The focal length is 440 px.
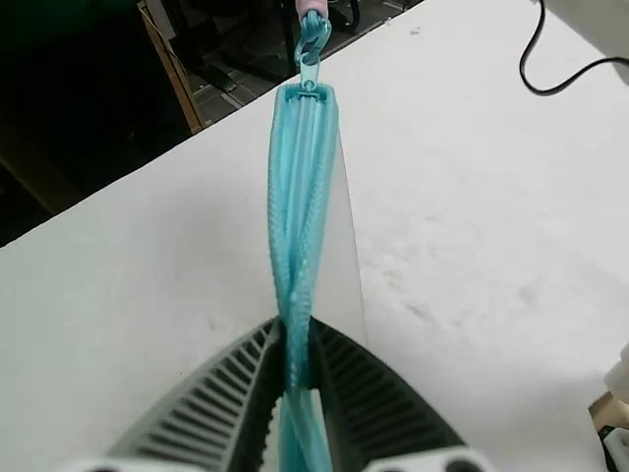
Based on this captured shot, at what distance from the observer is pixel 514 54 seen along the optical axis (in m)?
0.498

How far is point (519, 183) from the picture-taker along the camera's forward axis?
0.402m

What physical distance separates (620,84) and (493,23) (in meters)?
0.171

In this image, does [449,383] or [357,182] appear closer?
[449,383]

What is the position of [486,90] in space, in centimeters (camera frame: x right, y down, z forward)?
(18.4, -15.9, 47.9)

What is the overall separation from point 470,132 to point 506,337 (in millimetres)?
220

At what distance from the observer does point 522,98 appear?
18.10 inches

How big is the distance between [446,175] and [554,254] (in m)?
0.122

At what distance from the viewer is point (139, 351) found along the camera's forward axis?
0.388 metres

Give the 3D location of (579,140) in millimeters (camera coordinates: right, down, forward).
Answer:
(245, -92, 413)

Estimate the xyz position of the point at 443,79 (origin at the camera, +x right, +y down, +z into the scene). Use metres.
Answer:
(0.147, -0.182, 0.508)

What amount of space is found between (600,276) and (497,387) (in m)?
0.117

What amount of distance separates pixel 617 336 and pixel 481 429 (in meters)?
0.118

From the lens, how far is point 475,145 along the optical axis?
1.446ft

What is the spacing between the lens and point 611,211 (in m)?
0.361

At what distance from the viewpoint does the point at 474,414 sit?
304 mm

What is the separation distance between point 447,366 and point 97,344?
30.4 centimetres

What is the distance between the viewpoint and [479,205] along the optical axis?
1.313ft

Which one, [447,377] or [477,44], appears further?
[477,44]

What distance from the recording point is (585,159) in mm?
399
